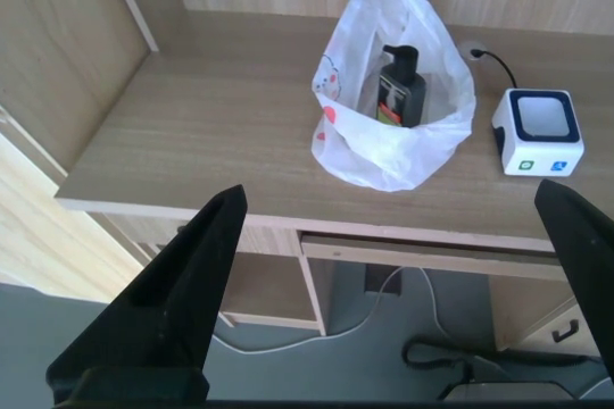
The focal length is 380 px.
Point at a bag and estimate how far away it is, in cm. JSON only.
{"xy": [383, 157], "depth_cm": 44.3}
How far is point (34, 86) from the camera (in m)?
0.474
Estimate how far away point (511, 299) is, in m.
0.960
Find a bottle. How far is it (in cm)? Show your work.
Location: (401, 92)
Edge pixels: (380, 83), (425, 88)
Span in pixels = sqrt((425 - 380)**2 + (88 - 83)**2) = 45 px
Real span ~ 5.9 cm
Depth = focal length * real span / span in pixels = 380 * 5.9 / 45 = 49.8 cm
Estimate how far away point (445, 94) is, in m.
0.571
